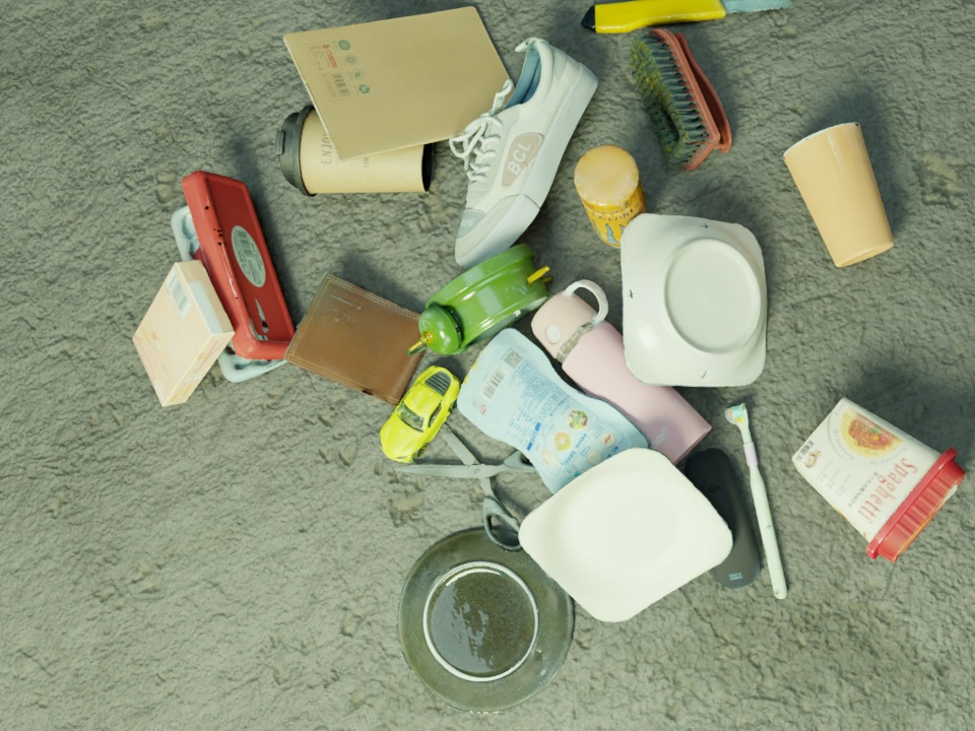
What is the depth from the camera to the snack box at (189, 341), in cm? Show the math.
Edge pixels: (195, 260), (163, 406)
Physical size across the line of sight: about 15.0 cm
Size in pixels = sqrt((195 - 163)^2 + (406 - 260)^2) = 149 px
Focal length: about 930 px
Distance = focal length * physical size / size in pixels = 930 * 15.0 / 149 = 93.6 cm
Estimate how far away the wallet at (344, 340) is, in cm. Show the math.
Edge pixels: (304, 314), (417, 366)
Physical size across the line of sight: about 12.6 cm
Size in pixels = sqrt((417 - 304)^2 + (366 - 314)^2) = 124 px
Distance = focal length * physical size / size in pixels = 930 * 12.6 / 124 = 94.5 cm
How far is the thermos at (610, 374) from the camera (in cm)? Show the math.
Edge pixels: (553, 295), (684, 458)
Physical size across the line of sight: about 20.2 cm
Size in pixels = sqrt((684 - 553)^2 + (458 - 295)^2) = 209 px
Distance = focal length * physical size / size in pixels = 930 * 20.2 / 209 = 89.9 cm
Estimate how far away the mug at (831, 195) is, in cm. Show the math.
Edge pixels: (818, 131), (861, 262)
Physical size across the line of sight: about 13.3 cm
Size in pixels = sqrt((861 - 818)^2 + (262 - 131)^2) = 138 px
Distance = focal length * physical size / size in pixels = 930 * 13.3 / 138 = 89.6 cm
